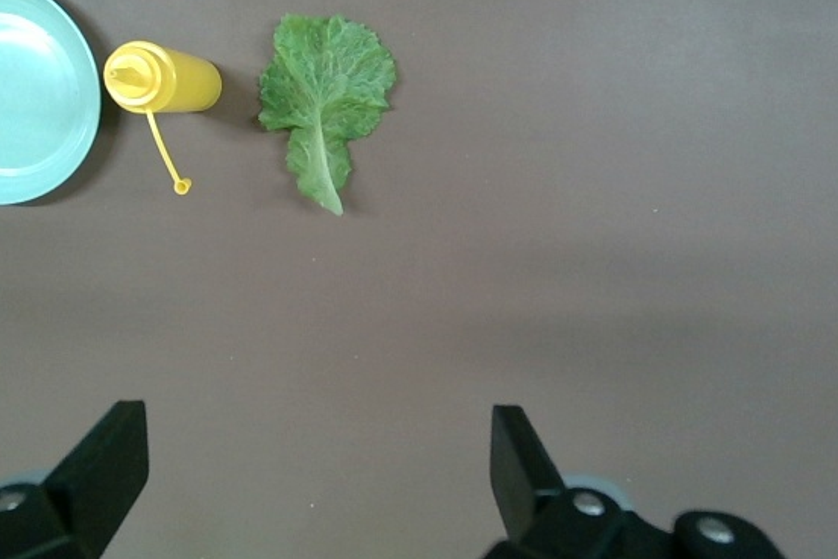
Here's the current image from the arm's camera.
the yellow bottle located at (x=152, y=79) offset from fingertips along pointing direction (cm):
23.1
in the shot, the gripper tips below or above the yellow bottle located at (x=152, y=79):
below
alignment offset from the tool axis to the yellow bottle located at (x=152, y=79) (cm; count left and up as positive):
[12.3, 11.5]
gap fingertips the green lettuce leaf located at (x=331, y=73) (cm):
38.6
